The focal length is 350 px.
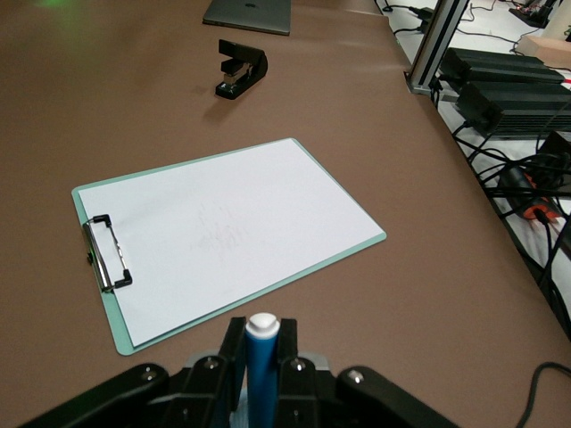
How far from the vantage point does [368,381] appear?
0.349ft

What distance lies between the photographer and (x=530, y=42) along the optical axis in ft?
3.353

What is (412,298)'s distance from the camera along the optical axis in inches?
14.31

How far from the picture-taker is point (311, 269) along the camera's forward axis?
36.8 centimetres

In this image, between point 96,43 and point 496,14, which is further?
point 496,14

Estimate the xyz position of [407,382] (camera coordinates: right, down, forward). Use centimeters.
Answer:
(10.5, 14.6, 30.0)

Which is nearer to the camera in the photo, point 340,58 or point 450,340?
point 450,340

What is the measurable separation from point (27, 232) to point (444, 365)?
0.430 m

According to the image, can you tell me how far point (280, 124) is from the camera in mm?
562

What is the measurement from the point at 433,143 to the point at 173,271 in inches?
18.93

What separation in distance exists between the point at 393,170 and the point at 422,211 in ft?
0.284

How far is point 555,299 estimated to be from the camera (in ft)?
1.310

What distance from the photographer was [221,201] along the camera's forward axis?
1.372 ft

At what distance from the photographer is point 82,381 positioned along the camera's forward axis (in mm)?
264

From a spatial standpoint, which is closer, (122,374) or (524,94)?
(122,374)

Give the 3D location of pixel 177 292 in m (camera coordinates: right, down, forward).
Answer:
(-0.104, 0.073, 0.325)

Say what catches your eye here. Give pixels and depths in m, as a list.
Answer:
- blue marker (263, 373): 0.141 m

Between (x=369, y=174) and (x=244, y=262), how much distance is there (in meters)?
0.244
